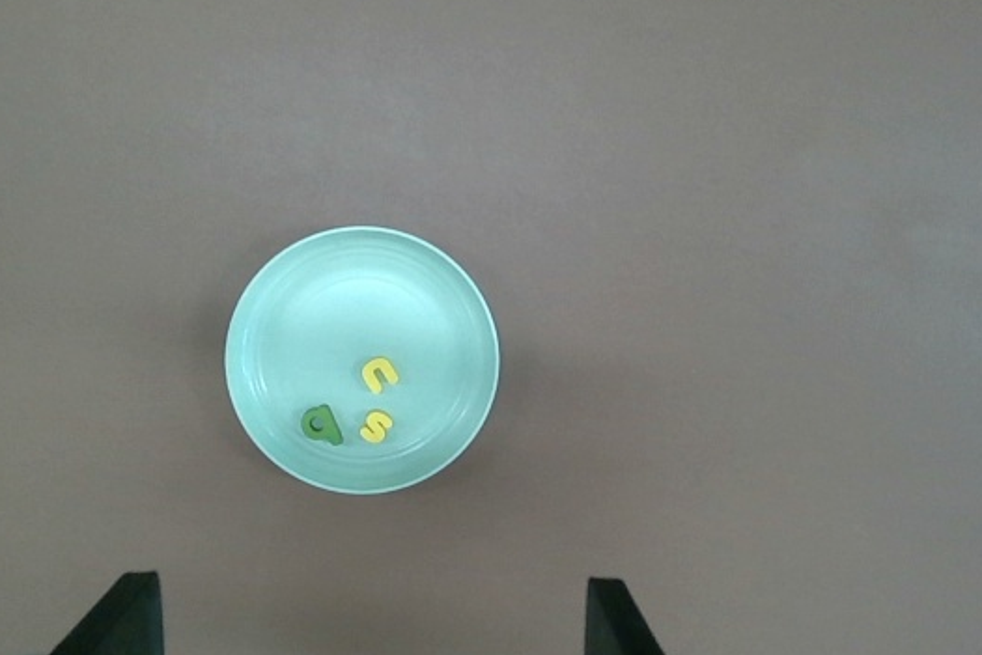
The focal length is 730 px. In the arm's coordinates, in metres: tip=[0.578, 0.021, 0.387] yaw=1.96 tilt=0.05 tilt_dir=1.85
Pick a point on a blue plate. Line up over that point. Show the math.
Blue plate: at (363, 340)
Going straight down, the gripper lands at: (385, 350)
Offset right in the picture: about -0.016 m
Offset up in the picture: about 0.009 m
Picture right, in the arm's axes = (cos(yaw), sin(yaw)) = (cos(1.96), sin(1.96)) = (-0.379, 0.925)
Picture up, in the arm's axes = (-sin(yaw), cos(yaw)) = (-0.925, -0.379)
Move = offset right * picture right + offset up * picture up = -0.016 * (-0.379, 0.925) + 0.009 * (-0.925, -0.379) = (-0.002, -0.018) m
Target = tip + move = (0.578, 0.021) + (-0.002, -0.018) = (0.576, 0.003) m
Length of the move = sqrt((-0.002)^2 + (-0.018)^2) = 0.018 m
Lined up before moving (within 0.02 m)? 0.018 < 0.02, so yes
